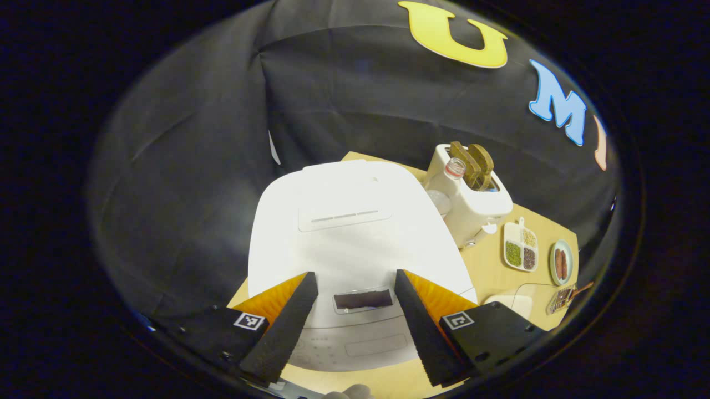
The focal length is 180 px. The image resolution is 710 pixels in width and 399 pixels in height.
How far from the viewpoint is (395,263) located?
159 millimetres

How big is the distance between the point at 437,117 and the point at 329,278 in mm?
388

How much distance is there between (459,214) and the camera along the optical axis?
29.3 centimetres

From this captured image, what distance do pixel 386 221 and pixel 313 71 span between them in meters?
0.410

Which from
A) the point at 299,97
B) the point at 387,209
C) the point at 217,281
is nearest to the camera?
the point at 387,209

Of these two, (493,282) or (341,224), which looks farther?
(493,282)

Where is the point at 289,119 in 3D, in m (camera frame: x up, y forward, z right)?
(0.266, 0.432, -0.186)

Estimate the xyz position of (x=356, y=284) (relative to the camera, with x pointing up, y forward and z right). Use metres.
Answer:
(-0.086, 0.146, 0.002)

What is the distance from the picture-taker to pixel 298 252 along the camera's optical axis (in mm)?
172

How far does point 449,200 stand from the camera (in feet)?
0.985

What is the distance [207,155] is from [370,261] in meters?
0.522

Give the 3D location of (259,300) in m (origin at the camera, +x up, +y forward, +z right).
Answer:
(-0.075, 0.089, -0.064)

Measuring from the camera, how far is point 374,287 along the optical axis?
0.469ft

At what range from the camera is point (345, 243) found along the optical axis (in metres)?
0.178

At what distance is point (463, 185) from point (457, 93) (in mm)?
217

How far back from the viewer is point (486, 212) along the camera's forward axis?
247 millimetres

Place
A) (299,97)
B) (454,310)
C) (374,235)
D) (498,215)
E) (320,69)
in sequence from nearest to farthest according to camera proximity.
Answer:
(454,310)
(374,235)
(498,215)
(320,69)
(299,97)

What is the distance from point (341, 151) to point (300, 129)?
5.58 inches

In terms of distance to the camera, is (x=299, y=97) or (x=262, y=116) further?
(x=262, y=116)

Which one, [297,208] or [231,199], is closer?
[297,208]

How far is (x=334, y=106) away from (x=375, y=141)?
0.144 metres

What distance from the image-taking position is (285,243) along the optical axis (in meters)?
0.179

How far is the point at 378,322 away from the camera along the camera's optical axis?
0.386 feet
